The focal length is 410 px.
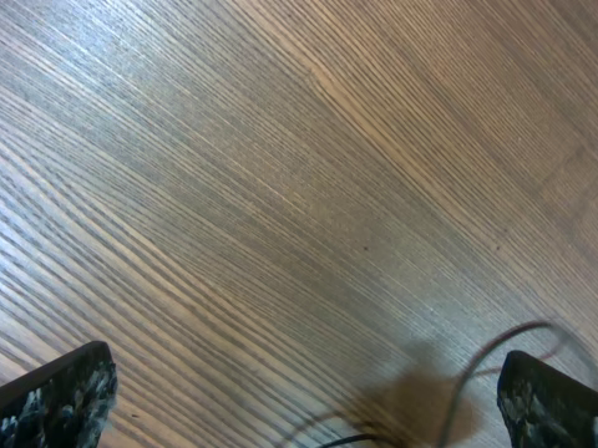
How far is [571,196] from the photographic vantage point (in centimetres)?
26.8

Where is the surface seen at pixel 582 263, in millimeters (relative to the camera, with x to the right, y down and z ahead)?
(203, 28, 280)

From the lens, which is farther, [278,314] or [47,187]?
[278,314]

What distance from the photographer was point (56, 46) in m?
0.198

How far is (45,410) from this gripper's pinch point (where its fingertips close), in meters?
0.052

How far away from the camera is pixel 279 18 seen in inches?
8.43

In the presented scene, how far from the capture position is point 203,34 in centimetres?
20.9

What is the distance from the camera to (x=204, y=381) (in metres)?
0.244

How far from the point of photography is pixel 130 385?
23.6 cm

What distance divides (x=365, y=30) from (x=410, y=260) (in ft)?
0.455

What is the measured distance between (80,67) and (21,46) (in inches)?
1.03

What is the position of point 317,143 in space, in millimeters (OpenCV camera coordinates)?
(10, -46, 230)

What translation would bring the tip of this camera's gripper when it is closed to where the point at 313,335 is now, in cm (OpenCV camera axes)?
(0.7, 3.5, 15.6)

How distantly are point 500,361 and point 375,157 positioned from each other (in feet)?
0.574

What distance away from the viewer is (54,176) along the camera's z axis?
208mm

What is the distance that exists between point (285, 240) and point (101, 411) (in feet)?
0.502

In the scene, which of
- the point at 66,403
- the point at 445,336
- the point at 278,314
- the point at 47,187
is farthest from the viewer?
the point at 445,336

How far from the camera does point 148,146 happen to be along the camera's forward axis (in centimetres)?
21.4

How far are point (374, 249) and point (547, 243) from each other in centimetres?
12.7

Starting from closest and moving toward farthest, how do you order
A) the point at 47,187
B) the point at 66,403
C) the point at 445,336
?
the point at 66,403 → the point at 47,187 → the point at 445,336

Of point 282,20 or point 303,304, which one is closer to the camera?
point 282,20

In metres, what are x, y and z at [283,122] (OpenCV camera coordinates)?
(-0.008, -0.056, 0.224)

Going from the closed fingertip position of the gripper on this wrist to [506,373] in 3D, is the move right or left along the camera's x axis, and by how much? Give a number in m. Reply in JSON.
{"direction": "right", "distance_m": 0.046}

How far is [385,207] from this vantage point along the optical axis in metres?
0.245

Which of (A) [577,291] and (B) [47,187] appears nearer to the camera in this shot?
(B) [47,187]

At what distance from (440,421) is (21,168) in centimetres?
30.2

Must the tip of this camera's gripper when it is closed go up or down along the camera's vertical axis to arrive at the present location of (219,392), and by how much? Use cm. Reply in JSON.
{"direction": "down", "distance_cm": 6.9}
